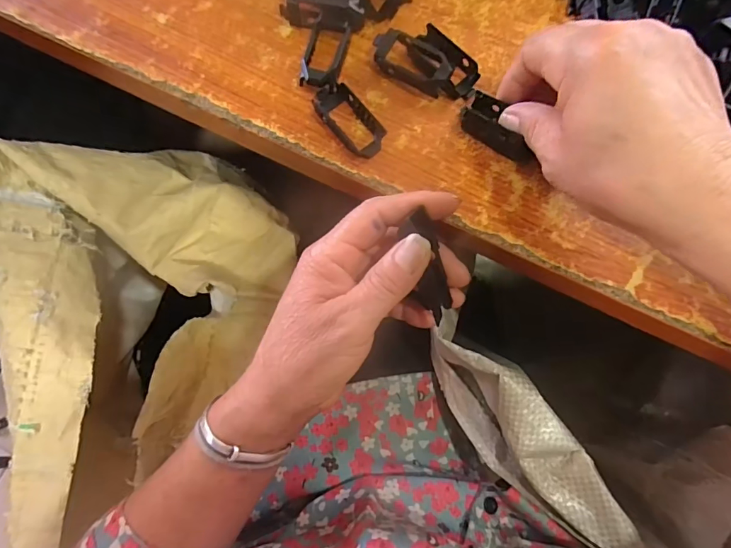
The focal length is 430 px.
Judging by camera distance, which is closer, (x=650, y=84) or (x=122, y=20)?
(x=650, y=84)

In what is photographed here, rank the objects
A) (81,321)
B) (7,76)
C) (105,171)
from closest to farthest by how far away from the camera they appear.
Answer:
1. (81,321)
2. (105,171)
3. (7,76)

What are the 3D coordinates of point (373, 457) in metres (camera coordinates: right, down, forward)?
(0.007, 0.152, 0.353)

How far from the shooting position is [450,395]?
1.201 ft

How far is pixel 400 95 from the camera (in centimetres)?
26.9

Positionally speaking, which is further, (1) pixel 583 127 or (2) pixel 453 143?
(2) pixel 453 143

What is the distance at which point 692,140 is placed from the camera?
6.59 inches

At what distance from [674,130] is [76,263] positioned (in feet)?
1.356

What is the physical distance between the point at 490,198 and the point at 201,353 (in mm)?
306

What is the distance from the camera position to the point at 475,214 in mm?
252

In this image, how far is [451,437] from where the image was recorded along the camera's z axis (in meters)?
0.388

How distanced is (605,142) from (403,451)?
0.952 ft

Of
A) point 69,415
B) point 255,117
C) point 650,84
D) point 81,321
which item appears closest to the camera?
point 650,84

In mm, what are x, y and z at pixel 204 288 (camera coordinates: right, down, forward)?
(-139, 13, 373)

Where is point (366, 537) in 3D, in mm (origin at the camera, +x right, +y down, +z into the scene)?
(1, 151, 242)

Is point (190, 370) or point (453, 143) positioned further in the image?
point (190, 370)

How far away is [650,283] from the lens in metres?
0.244

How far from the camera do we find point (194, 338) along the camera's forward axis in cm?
41.1

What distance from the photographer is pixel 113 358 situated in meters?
0.627

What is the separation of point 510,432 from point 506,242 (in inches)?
5.71

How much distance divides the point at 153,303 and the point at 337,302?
543 millimetres

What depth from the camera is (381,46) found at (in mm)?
261

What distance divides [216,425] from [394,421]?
18.1 cm
